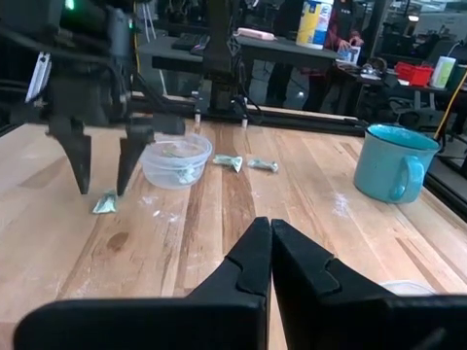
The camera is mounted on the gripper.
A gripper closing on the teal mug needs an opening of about 9.4 centimetres.
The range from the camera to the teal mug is 44.4 centimetres.
